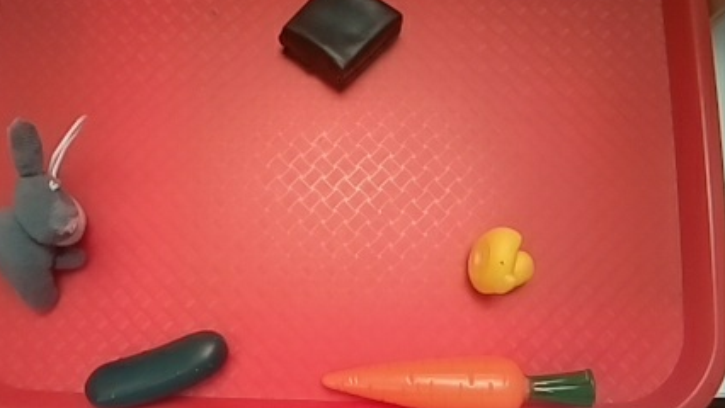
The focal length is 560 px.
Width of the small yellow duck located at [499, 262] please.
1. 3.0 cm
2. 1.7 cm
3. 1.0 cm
1
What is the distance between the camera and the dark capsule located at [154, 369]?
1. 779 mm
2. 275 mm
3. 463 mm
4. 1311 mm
2
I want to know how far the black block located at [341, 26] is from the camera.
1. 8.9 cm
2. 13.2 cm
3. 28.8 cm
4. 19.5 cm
3
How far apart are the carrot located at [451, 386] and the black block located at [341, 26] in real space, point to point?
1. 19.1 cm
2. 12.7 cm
1
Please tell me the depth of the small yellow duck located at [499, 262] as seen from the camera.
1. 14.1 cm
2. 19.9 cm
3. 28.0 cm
3
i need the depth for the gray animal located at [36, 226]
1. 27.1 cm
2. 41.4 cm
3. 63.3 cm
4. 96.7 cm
1
